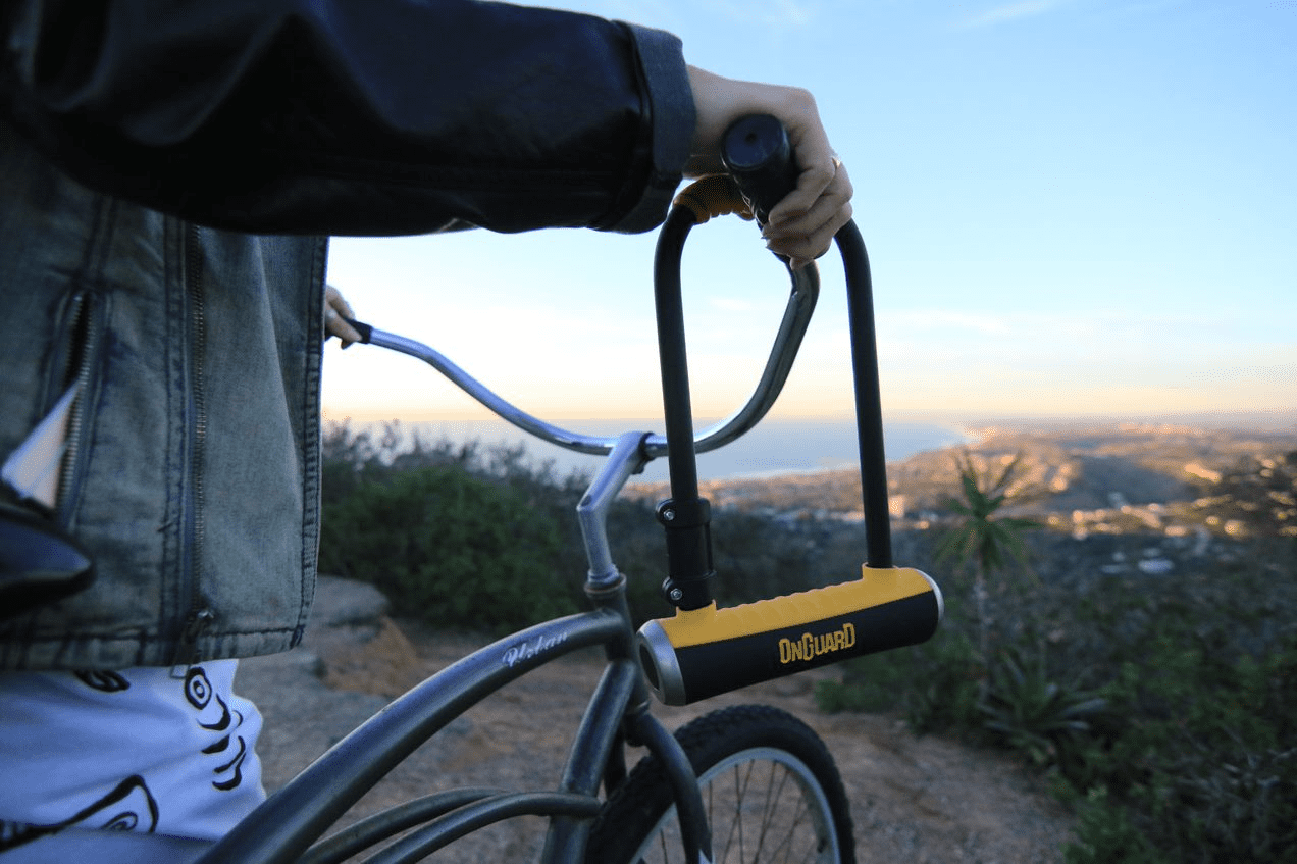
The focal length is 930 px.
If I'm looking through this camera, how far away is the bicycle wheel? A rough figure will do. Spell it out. One hundred forty-five centimetres.
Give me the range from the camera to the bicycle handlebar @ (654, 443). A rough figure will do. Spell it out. One hundred ten centimetres.
